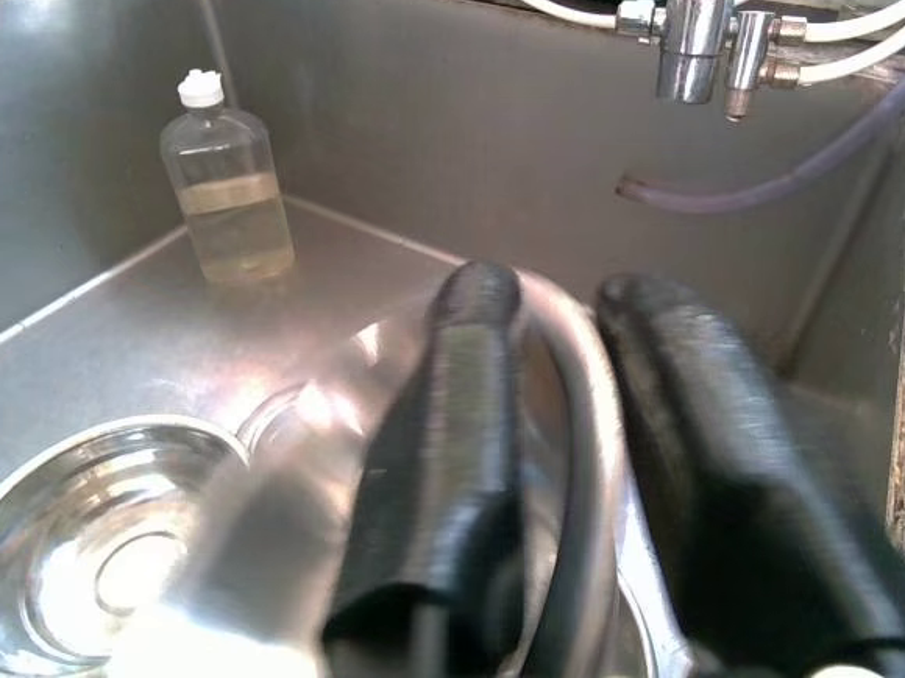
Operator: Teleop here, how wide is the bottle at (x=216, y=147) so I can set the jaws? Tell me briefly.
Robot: The bottle at (x=216, y=147) is roughly 7.2 centimeters across.
